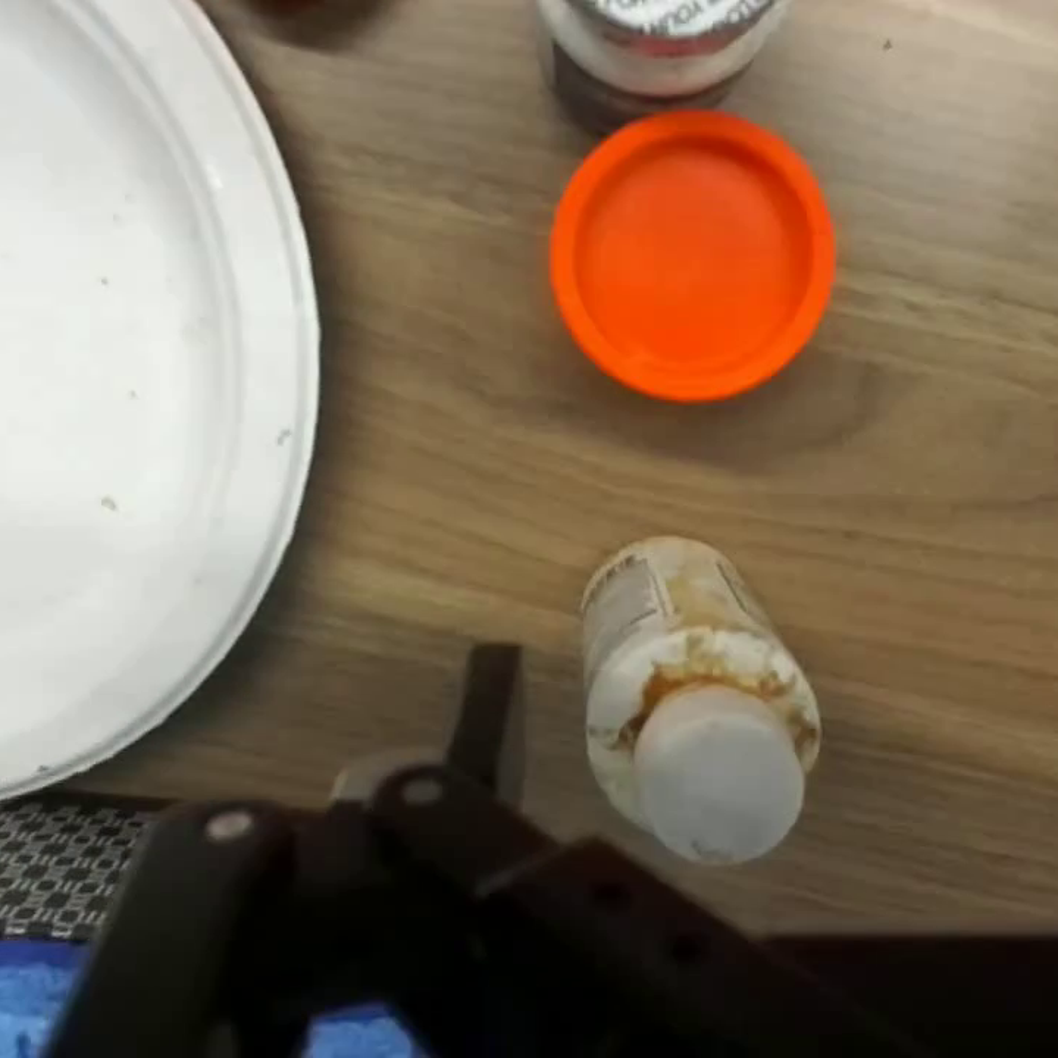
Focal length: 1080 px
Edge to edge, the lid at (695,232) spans 0.051 m.
